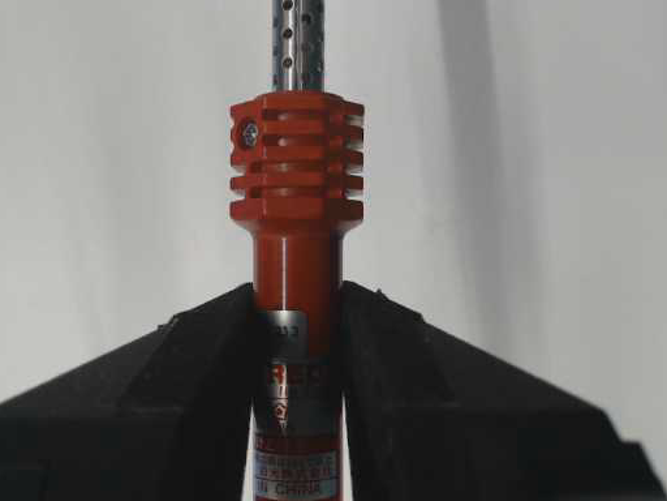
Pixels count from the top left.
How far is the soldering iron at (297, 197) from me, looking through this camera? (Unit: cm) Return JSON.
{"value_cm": 14.4}
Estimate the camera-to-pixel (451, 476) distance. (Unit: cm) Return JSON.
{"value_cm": 7.3}
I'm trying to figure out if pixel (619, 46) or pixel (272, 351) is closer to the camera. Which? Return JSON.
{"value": "pixel (272, 351)"}
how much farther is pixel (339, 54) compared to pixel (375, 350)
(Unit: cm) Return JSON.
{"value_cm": 12.6}
